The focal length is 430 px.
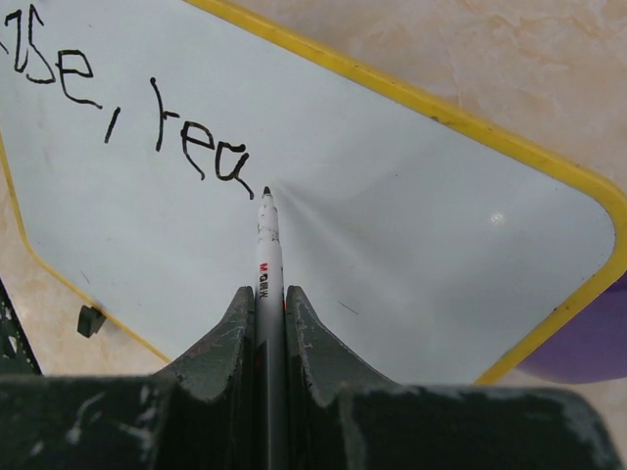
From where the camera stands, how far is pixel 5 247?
16.05 inches

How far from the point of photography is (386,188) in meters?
0.175

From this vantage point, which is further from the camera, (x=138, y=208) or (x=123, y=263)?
(x=123, y=263)

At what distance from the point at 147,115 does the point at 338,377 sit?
0.188 metres

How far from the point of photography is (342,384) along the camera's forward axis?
0.234ft

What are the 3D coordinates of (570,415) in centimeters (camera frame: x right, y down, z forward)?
(2.1, 1.5, 3.6)

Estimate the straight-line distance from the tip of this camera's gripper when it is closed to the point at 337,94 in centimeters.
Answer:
8.1

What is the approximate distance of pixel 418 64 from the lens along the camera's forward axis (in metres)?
0.389

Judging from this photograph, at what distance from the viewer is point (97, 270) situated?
0.321m

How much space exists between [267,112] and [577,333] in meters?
0.187

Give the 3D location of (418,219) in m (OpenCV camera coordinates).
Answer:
(0.042, -0.006, 0.175)

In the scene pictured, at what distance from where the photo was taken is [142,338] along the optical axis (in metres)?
0.341

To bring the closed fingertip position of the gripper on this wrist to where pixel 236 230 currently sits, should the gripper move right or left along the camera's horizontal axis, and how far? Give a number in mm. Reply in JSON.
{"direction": "left", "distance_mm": 28}

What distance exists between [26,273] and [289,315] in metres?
0.400

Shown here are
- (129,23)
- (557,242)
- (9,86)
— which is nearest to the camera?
(557,242)

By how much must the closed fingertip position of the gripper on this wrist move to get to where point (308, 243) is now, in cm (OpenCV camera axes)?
(1.1, -1.7, 6.0)

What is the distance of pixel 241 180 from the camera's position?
0.683ft

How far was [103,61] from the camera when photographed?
209 millimetres

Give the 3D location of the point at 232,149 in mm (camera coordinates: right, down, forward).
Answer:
(-39, -41, 201)

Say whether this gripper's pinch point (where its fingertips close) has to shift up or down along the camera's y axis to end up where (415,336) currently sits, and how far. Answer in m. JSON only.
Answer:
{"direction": "down", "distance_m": 0.027}

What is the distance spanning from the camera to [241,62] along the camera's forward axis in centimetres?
17.6

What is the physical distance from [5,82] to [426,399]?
31.7 centimetres

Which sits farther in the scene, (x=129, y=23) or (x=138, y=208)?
(x=138, y=208)

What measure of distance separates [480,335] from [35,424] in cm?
18.6

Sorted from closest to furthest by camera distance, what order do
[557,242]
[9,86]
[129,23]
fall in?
[557,242], [129,23], [9,86]

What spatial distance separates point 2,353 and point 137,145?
1.003 ft
